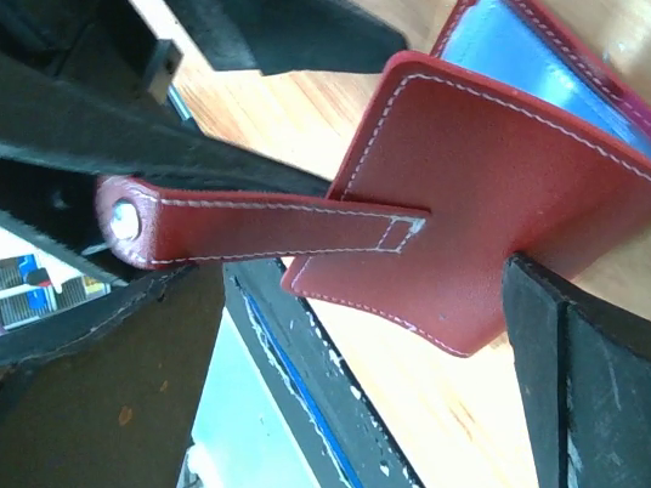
1. Should the robot shift its gripper right or left to make more space between the gripper and the red cover at (469, 153)?
Left.
2. Is the red cover at (469, 153) found to the left or right of the thin red leather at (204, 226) in this wrist-cam image?
Right.
